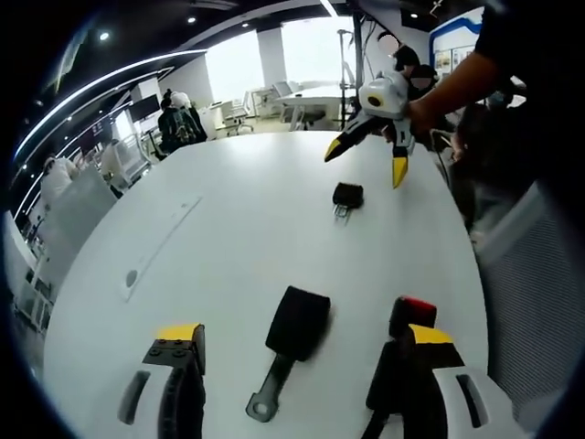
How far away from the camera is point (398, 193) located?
0.347 metres

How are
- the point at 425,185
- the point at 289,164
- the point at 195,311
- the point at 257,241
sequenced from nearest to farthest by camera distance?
the point at 195,311
the point at 257,241
the point at 425,185
the point at 289,164

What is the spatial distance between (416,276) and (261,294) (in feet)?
0.676

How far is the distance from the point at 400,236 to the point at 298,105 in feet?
7.138

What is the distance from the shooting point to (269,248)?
0.939 ft

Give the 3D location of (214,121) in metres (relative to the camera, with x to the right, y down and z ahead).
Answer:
(-2.033, -2.613, 3.603)

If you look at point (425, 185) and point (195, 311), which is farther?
point (425, 185)

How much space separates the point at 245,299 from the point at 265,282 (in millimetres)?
36

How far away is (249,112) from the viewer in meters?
3.980

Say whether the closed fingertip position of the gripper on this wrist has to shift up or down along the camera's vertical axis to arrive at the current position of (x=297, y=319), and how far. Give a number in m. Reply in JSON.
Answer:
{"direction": "down", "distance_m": 0.027}

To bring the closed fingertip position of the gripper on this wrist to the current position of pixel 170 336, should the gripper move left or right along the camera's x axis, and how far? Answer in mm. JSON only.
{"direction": "left", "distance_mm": 71}

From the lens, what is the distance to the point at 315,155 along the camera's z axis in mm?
495

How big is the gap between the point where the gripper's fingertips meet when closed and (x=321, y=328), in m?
0.085

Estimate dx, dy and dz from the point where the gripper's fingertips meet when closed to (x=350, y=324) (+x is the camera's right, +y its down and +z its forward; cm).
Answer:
(5.1, 4.3, 8.1)

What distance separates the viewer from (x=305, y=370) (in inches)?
6.51

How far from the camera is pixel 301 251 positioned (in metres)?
0.274

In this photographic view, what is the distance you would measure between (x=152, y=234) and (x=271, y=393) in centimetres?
40.2

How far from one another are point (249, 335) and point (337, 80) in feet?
15.536

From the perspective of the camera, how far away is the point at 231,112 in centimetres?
373.0

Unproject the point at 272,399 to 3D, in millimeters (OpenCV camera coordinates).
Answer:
(-30, 167, 141)

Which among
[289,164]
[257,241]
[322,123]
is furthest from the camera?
[322,123]

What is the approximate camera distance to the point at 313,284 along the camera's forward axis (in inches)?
9.33

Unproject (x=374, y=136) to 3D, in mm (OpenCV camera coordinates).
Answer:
(252, -339, 582)

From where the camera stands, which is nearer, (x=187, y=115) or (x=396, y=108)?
(x=396, y=108)

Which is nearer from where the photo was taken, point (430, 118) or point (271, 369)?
point (271, 369)

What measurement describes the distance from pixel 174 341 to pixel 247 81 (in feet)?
17.234

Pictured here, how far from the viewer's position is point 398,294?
0.212 metres
